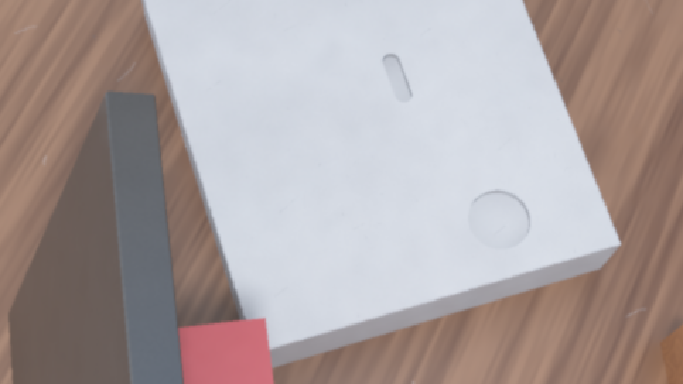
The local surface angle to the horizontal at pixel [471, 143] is 0 deg.
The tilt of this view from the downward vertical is 22 deg.
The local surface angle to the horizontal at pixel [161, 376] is 19 deg.
